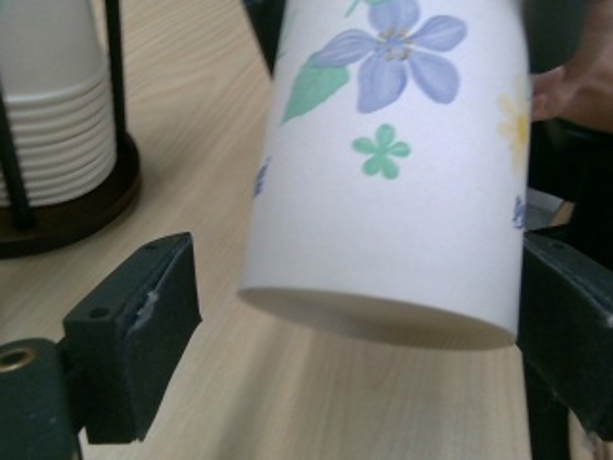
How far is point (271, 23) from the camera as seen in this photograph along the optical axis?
0.108m

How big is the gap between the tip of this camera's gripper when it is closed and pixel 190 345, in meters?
0.086

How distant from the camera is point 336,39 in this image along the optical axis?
0.074 metres

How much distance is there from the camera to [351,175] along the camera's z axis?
0.218 feet

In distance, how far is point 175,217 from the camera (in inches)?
8.28

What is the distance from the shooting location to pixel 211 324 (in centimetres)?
17.5

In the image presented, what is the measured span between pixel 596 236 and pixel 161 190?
1.193ft

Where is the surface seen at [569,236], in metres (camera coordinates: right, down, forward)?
(0.240, 0.006, 0.375)

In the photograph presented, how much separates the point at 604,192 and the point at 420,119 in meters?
0.360

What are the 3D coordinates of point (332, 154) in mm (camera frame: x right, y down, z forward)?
(4, -12, 69)

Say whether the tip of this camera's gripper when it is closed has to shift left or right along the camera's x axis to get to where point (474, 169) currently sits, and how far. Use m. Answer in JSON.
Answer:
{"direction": "right", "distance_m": 0.017}

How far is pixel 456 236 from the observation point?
65 millimetres

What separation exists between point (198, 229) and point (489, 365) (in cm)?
15.7

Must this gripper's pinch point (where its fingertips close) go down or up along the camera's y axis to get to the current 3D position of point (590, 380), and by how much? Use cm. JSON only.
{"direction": "down", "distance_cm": 1.8}

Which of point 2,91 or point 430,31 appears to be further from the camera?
point 2,91

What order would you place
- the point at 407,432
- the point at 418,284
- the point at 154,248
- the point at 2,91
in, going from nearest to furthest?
the point at 418,284, the point at 154,248, the point at 2,91, the point at 407,432

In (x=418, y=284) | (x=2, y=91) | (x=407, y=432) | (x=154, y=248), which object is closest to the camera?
(x=418, y=284)

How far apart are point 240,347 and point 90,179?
0.333 ft

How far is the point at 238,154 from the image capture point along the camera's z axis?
261mm

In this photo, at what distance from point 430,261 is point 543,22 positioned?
2.09 inches

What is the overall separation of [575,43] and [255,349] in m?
0.146

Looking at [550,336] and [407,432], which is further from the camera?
[407,432]

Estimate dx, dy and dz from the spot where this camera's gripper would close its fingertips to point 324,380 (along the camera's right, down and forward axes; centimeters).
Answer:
(-0.3, 5.4, 5.7)

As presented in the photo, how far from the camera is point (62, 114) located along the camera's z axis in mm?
157

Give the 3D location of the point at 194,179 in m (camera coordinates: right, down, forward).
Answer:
(-0.063, -0.029, 0.235)

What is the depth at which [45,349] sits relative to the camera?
6.3 cm

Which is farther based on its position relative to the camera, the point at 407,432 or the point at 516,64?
the point at 407,432
